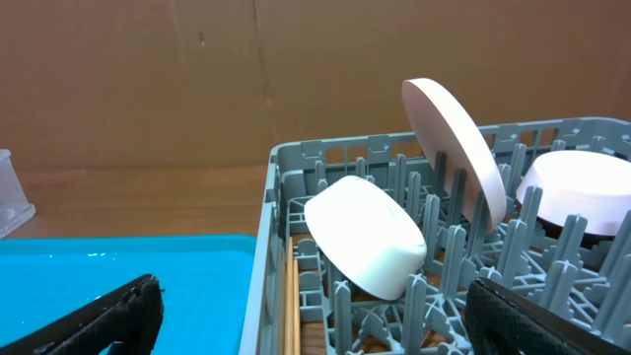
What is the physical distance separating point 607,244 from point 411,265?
22.3 cm

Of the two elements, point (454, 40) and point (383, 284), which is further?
point (454, 40)

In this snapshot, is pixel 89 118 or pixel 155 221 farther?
pixel 89 118

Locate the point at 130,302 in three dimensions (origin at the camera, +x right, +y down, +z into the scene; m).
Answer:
(-0.046, 0.032, 0.079)

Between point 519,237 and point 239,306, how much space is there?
26.5cm

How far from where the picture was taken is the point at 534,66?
1.738ft

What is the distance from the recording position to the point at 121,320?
76mm

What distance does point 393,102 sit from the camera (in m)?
0.57

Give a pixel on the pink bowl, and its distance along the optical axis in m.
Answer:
[583,192], 0.311 m

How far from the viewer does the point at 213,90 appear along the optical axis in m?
0.59

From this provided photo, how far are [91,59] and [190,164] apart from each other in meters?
0.26

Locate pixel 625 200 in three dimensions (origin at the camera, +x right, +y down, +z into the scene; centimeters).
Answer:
(29.1, 2.3, 29.6)

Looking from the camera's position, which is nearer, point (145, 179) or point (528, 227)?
point (528, 227)

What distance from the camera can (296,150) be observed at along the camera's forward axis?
0.45 metres

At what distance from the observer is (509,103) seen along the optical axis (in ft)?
1.83

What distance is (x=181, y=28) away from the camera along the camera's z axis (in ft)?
1.80

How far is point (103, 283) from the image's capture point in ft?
1.20

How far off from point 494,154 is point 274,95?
0.38m
